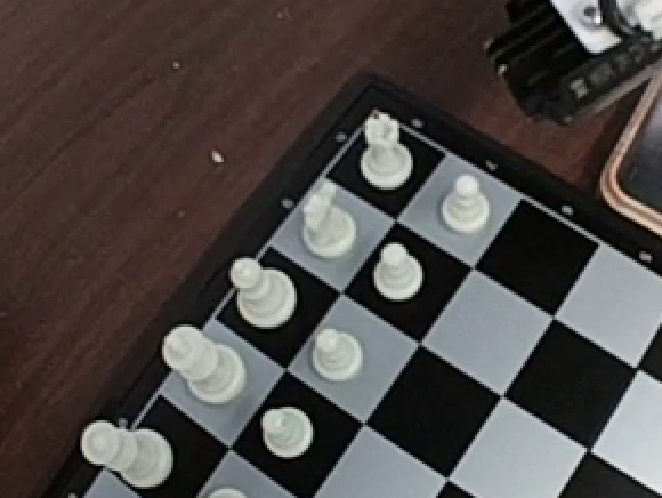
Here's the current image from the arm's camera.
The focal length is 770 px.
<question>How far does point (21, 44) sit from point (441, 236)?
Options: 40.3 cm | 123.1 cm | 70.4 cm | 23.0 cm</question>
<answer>23.0 cm</answer>
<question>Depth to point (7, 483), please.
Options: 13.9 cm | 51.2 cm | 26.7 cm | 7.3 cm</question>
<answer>26.7 cm</answer>
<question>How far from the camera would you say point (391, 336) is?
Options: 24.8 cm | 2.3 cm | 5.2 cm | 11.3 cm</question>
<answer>24.8 cm</answer>
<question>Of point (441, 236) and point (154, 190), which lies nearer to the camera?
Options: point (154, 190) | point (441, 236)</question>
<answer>point (441, 236)</answer>
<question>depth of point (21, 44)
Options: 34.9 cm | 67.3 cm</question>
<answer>34.9 cm</answer>
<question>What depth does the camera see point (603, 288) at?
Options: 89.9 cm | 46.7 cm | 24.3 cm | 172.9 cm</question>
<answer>24.3 cm</answer>
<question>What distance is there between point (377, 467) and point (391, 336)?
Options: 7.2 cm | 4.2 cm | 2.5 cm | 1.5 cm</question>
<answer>4.2 cm</answer>
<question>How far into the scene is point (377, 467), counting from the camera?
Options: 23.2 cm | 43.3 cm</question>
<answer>23.2 cm</answer>
